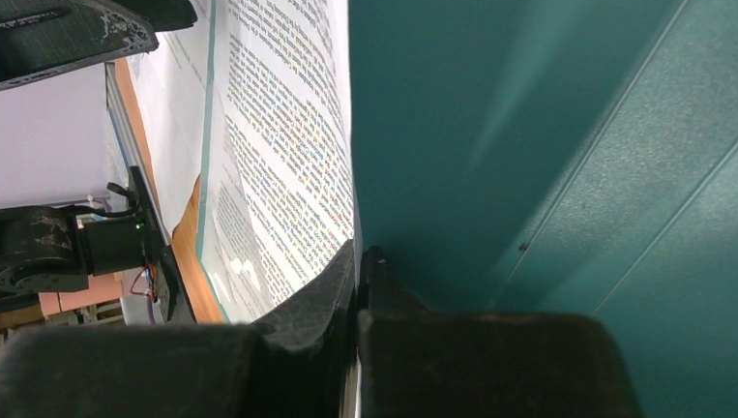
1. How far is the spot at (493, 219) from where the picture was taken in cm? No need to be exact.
roughly 11 centimeters
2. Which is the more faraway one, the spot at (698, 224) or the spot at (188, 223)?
the spot at (188, 223)
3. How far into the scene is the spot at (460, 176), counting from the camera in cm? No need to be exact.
roughly 12 centimeters
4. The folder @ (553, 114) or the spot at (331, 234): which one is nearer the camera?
the folder @ (553, 114)
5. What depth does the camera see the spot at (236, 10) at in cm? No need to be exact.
roughly 22 centimeters
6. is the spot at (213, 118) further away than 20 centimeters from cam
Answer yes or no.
yes
